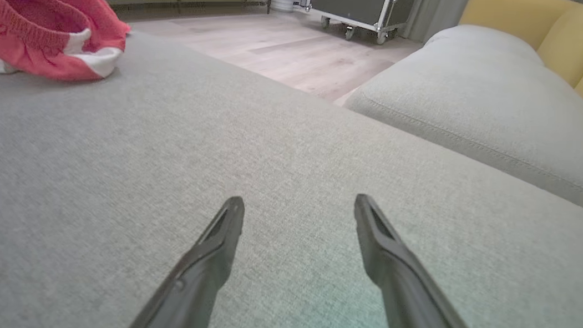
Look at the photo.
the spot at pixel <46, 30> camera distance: 0.237 metres
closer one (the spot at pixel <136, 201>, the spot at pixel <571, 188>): The spot at pixel <136, 201>
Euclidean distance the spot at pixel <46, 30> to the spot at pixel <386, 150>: 0.319 metres
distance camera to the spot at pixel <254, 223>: 0.156 metres
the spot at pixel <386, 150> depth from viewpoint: 0.256 metres
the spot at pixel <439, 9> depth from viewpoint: 2.948 metres
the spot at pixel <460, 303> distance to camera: 0.133 metres
